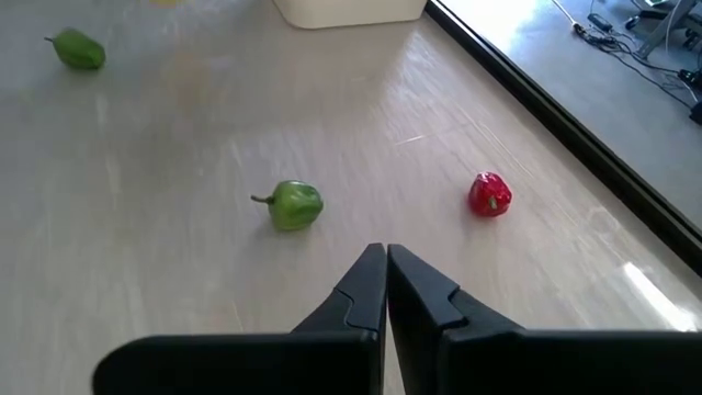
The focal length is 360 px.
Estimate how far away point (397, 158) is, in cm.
30.1
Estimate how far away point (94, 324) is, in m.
0.189
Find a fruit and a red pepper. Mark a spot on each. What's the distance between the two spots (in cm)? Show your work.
Fruit: pixel (296, 204), depth ≈ 22.8 cm
Red pepper: pixel (488, 195), depth ≈ 26.5 cm
Offset in the image plane ≈ 13.6 cm
Depth offset = 26.5 − 22.8 = 3.7 cm
Straight-line distance = √(offset in the image plane² + depth offset²) = √(13.6² + 3.7²) = 14.1 cm
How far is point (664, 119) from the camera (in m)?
2.041
